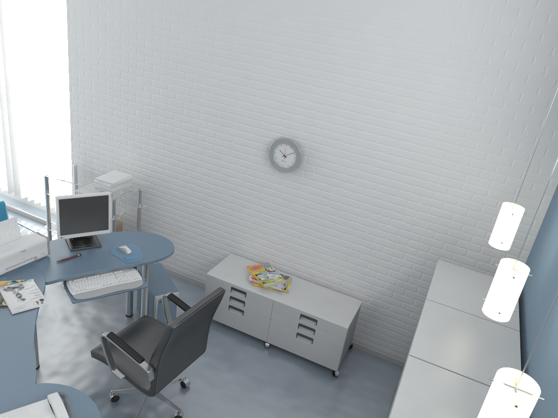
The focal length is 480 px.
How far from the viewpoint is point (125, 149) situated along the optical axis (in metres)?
4.53

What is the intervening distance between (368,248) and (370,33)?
1604 millimetres

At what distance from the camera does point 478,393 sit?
7.19ft

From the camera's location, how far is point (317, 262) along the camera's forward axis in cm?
406

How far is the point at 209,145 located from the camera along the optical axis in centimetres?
413

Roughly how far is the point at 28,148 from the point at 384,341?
13.6 ft

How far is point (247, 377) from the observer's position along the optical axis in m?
3.64

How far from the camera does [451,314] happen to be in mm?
2748

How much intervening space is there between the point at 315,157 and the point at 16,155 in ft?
11.6

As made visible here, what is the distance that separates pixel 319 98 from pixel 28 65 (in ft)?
10.1

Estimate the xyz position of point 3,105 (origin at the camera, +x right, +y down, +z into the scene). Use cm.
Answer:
(-290, -109, 510)

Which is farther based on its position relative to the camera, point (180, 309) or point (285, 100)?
point (180, 309)

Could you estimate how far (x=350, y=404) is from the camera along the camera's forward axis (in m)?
3.55

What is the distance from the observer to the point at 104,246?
3.62 meters

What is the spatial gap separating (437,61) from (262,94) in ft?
4.30

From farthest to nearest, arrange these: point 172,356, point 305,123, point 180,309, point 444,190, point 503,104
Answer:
1. point 180,309
2. point 305,123
3. point 444,190
4. point 503,104
5. point 172,356

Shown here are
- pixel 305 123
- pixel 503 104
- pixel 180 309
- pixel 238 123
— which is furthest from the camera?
pixel 180 309

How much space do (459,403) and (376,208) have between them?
1.79 metres

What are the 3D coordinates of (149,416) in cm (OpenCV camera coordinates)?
(-86, 137, 320)

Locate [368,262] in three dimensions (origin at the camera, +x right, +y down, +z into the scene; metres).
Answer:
(0.71, 0.43, 3.87)

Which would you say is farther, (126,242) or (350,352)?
(350,352)

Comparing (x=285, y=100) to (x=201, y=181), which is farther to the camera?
(x=201, y=181)

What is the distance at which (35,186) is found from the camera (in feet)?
17.4
